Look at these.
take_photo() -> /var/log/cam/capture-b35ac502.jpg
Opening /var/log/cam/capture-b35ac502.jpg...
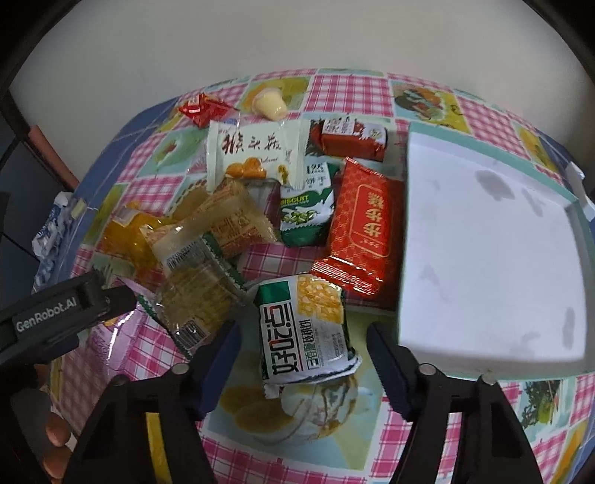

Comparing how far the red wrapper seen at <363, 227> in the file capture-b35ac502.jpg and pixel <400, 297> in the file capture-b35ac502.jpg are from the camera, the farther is the red wrapper seen at <363, 227> in the file capture-b35ac502.jpg.
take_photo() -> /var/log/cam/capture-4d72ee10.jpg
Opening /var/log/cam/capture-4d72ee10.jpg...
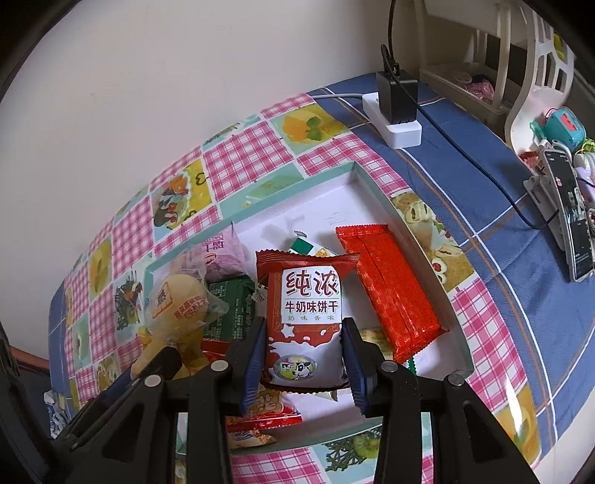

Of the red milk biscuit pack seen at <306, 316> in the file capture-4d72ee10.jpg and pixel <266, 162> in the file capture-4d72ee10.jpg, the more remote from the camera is pixel <266, 162> in the file capture-4d72ee10.jpg.
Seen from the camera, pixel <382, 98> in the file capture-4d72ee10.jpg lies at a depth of 22.2cm.
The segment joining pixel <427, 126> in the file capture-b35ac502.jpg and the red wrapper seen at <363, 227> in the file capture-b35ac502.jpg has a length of 15.2cm.
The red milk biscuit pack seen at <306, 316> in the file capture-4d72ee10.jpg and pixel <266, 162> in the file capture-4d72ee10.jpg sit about 25.8cm from each other.
